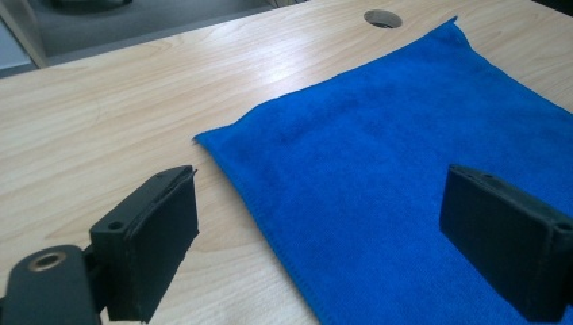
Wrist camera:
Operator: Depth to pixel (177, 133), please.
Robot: 23.2cm
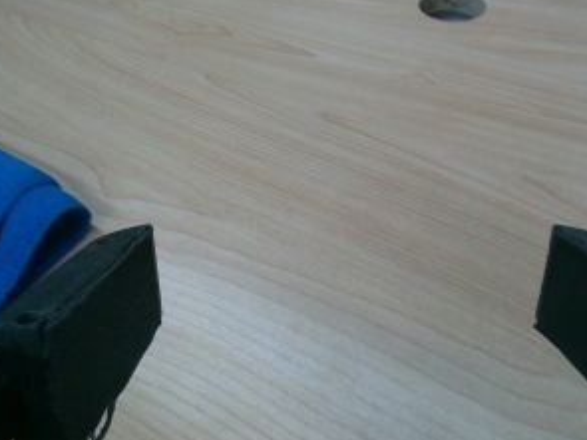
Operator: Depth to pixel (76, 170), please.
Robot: 25.0cm
